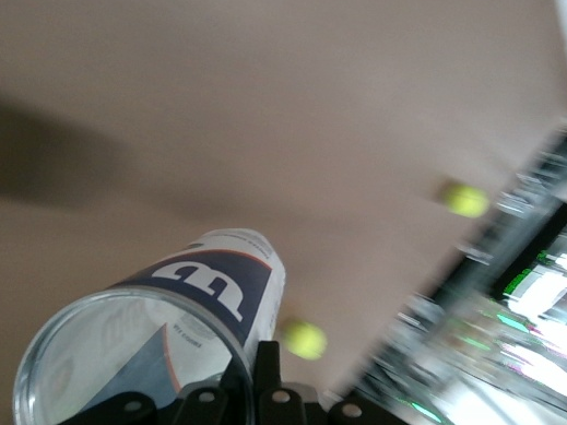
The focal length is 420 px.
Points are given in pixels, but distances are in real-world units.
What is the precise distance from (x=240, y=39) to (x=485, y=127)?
0.605 metres

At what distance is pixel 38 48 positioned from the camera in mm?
295

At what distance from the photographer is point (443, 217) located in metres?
0.971

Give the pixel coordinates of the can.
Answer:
(181, 317)

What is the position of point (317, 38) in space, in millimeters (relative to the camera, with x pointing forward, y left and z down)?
(440, -35, -179)

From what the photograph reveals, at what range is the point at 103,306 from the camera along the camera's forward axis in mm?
182

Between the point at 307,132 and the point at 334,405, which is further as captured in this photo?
the point at 307,132

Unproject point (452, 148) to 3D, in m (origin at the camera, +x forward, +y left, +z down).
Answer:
(0.784, -0.313, -0.119)

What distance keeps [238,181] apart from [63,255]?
0.199 m

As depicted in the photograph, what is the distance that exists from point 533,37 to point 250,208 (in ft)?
1.893

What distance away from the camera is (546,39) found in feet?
2.463

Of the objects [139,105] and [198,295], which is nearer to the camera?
[198,295]

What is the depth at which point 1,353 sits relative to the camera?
0.433 m

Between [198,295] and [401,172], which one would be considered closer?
[198,295]

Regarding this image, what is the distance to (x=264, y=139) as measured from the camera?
0.478 meters

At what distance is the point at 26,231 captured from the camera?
37.1 centimetres

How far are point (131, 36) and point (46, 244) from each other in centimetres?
20.4

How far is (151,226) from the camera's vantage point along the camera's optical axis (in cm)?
45.4
